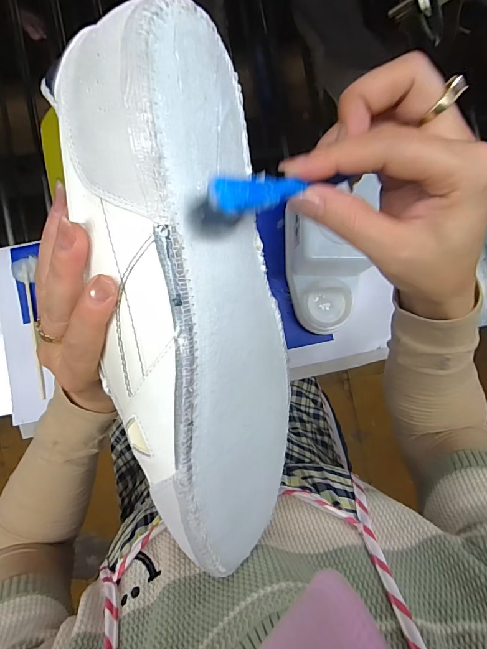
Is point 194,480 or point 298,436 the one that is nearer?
point 194,480

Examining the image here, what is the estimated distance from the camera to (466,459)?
0.29m

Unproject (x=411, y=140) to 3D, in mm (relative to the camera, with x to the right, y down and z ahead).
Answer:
(72, -78, 159)

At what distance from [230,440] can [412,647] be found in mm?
128

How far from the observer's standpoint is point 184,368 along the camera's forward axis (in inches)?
6.03

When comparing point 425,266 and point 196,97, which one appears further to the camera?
point 425,266

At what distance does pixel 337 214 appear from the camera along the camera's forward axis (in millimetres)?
177

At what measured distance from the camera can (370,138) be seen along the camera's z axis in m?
0.16

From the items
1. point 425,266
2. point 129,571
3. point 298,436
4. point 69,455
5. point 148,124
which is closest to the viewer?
point 148,124

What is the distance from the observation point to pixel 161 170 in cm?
13.8

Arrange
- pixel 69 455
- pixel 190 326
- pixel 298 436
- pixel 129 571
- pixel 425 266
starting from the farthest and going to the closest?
pixel 298 436 → pixel 69 455 → pixel 129 571 → pixel 425 266 → pixel 190 326

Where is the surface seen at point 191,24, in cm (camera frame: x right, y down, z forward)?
(-2.1, -11.6, 14.2)

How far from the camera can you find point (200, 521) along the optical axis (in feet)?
0.54

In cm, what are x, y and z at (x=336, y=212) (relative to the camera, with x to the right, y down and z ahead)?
(4.4, -5.4, 17.7)

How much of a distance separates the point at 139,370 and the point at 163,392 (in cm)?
1.5

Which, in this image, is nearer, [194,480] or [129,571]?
[194,480]

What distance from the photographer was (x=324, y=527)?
240mm

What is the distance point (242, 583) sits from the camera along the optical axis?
0.682ft

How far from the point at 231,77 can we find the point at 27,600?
0.34m

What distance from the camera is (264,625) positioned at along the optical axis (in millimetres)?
175

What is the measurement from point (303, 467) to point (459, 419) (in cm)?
14.4

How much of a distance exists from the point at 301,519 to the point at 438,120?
0.25m

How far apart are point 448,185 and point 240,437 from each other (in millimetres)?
152
